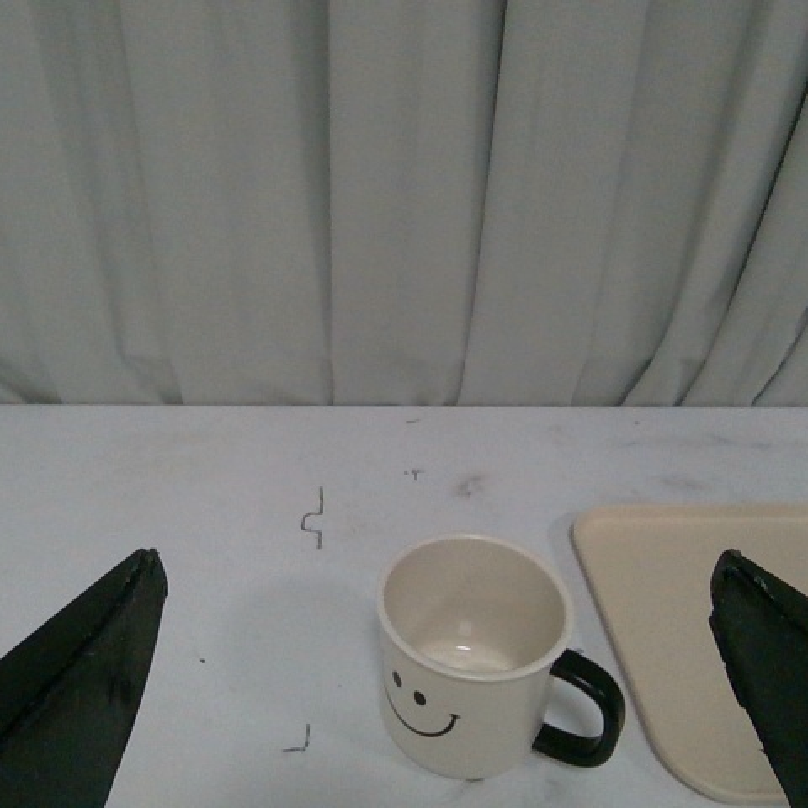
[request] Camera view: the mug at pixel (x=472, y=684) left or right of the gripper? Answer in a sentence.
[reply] Compared with the jaws, the mug at pixel (x=472, y=684) is off to the right.
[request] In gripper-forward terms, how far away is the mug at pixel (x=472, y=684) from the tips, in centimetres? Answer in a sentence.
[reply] Only counting the approach direction, the mug at pixel (x=472, y=684) is forward of the fingertip plane by 11.4 centimetres.
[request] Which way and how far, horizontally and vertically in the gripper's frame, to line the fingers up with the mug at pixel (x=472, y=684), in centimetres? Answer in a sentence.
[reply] To line the gripper up with the mug at pixel (x=472, y=684) in its own frame, it should move 3.8 centimetres right and 17.6 centimetres down.
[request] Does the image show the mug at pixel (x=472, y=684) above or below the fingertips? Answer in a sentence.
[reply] In the image, the mug at pixel (x=472, y=684) is below the fingertips.
